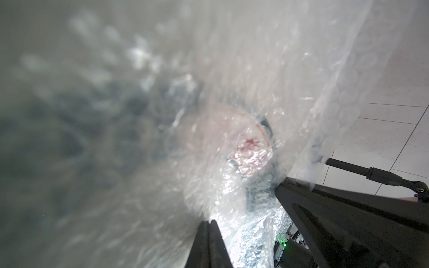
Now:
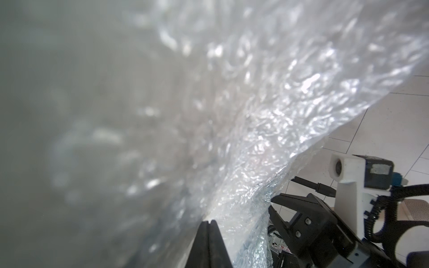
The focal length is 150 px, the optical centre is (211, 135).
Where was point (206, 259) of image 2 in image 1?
on the gripper
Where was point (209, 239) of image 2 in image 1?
on the gripper
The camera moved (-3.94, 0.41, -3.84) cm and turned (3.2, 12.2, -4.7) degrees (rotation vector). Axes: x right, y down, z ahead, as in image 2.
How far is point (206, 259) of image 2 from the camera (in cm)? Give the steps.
In image 1: it moves with the camera, so can't triangulate
Depth by eye ~ 6.3 cm
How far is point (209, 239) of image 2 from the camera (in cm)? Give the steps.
In image 1: it moves with the camera, so can't triangulate
Depth by eye ~ 7.3 cm
